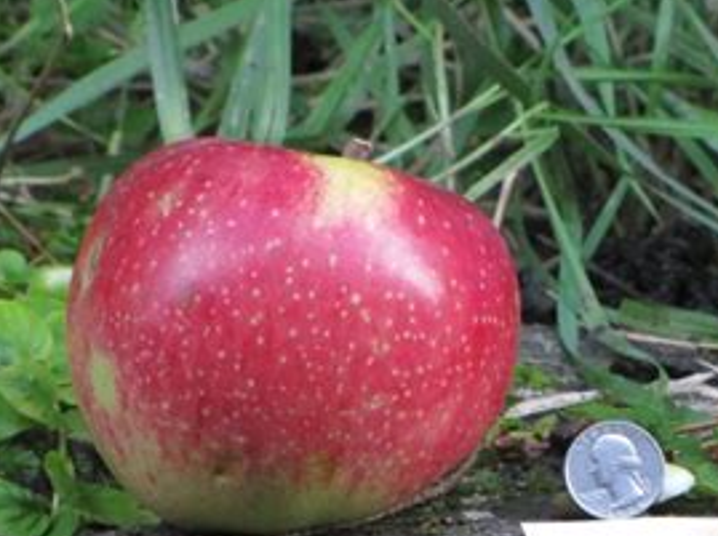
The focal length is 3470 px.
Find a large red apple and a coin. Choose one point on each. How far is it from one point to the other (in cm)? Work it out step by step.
Large red apple: at (286, 337), depth ≈ 81.0 cm
Coin: at (615, 470), depth ≈ 85.9 cm
Difference across the image ≈ 8.4 cm
Depth difference = 85.9 − 81.0 = 4.9 cm
Total distance = √(difference across the image² + depth difference²) = √(8.4² + 4.9²) = 9.7 cm
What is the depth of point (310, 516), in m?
0.84
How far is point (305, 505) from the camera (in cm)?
83.5
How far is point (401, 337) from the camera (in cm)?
81.8
